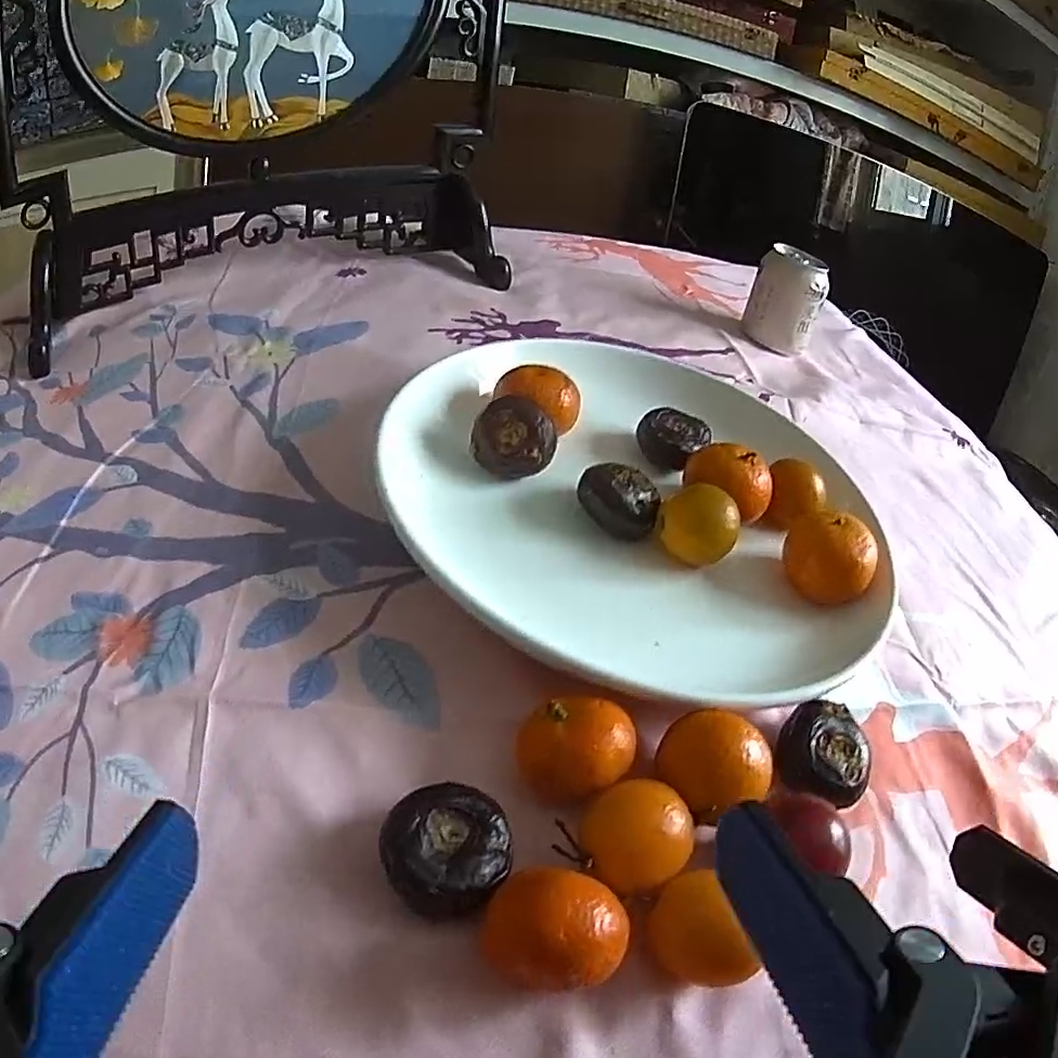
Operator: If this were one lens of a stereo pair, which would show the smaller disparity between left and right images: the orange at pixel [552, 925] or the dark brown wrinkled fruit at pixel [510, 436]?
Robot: the dark brown wrinkled fruit
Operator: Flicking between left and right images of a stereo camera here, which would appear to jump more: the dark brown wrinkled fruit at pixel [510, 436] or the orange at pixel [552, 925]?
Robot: the orange
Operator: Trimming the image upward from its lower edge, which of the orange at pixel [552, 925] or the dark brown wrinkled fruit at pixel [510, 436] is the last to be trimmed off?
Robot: the dark brown wrinkled fruit
